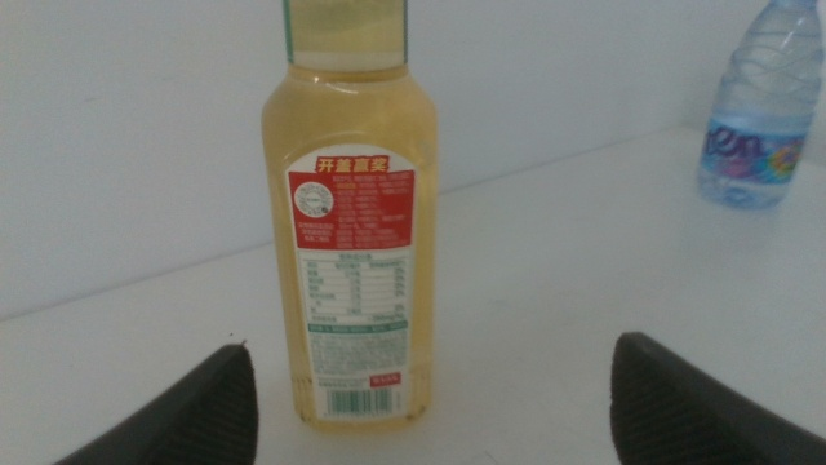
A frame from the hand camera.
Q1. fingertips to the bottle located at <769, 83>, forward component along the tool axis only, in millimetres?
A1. 300 millimetres.

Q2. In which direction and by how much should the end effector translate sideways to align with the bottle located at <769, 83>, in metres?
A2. 0.234 metres right.

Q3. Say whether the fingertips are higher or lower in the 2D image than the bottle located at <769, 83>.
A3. Lower.

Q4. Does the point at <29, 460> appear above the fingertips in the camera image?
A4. No.

